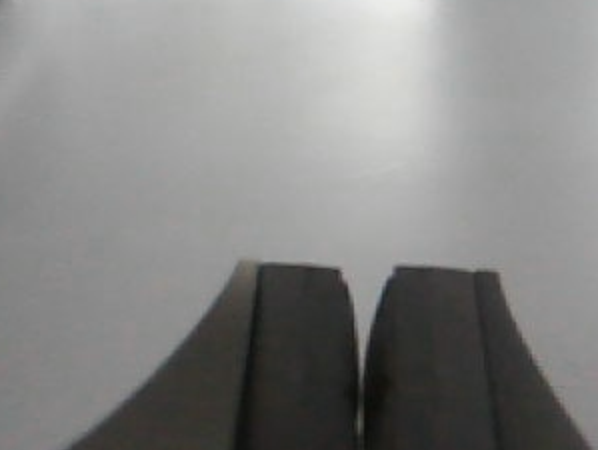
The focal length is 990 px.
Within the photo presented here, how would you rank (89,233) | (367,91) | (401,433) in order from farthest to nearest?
(367,91), (89,233), (401,433)

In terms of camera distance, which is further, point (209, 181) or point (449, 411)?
point (209, 181)

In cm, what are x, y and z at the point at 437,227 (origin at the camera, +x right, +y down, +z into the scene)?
(24.6, 0.4, 175.6)

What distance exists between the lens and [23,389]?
4.979 ft

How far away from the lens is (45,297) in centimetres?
170.3

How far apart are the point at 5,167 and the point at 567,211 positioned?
1.142m

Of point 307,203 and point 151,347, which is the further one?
point 307,203

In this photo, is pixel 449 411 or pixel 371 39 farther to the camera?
pixel 371 39

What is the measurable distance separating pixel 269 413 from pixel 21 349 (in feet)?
5.129

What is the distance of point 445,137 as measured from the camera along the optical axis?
202.2 centimetres

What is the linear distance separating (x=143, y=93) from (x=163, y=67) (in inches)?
5.73

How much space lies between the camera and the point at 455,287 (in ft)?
0.399

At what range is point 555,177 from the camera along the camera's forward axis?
1851 millimetres

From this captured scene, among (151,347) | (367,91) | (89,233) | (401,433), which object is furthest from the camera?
(367,91)

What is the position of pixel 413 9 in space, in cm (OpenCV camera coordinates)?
(31.0, -58.3, 262.6)

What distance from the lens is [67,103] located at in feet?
7.618

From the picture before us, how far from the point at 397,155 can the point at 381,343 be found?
188.0 cm

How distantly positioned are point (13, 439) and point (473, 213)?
0.849 m

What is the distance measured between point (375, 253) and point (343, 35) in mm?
974

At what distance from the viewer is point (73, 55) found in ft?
8.446

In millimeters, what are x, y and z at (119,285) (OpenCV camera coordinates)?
(-303, 100, 1711)

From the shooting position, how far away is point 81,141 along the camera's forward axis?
2.155 metres

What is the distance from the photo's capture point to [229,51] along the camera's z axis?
2.507 meters
